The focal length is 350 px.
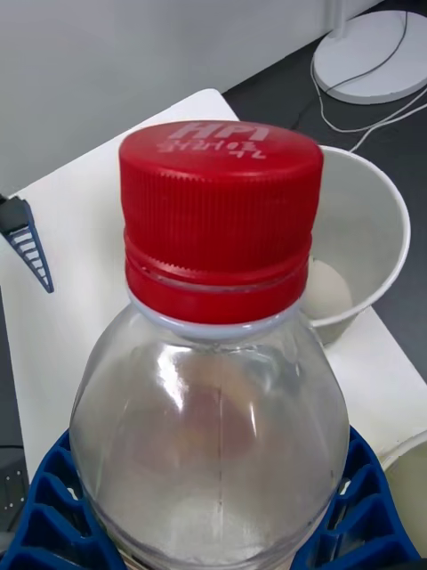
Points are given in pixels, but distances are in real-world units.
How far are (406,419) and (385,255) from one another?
0.242 meters

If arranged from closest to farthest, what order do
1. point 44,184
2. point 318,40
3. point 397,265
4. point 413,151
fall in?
1. point 397,265
2. point 44,184
3. point 413,151
4. point 318,40

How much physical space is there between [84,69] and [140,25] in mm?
292

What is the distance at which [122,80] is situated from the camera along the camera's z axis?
5.128ft

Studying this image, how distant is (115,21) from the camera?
1358 mm

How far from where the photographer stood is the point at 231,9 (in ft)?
5.046

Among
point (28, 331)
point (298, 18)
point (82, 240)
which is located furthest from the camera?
point (298, 18)

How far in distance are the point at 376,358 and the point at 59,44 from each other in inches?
61.78

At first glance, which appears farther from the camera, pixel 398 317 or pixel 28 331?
pixel 398 317

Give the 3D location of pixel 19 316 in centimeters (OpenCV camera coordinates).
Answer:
(-38.0, 5.7, 69.3)

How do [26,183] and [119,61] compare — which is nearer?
[119,61]

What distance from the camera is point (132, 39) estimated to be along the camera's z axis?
4.718ft

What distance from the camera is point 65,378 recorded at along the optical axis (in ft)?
2.011

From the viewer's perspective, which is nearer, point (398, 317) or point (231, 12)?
point (398, 317)

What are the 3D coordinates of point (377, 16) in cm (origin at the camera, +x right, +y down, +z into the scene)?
(86.8, -140.3, 178.8)

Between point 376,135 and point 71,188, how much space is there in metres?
1.362

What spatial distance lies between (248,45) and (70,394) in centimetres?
186.0

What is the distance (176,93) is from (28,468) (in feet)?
5.764

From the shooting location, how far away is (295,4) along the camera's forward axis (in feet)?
5.479

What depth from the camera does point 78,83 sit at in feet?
4.852

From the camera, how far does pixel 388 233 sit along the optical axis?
359mm

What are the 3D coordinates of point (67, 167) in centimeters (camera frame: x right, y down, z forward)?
(-34.6, -29.2, 84.4)

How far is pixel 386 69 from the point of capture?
1612 mm
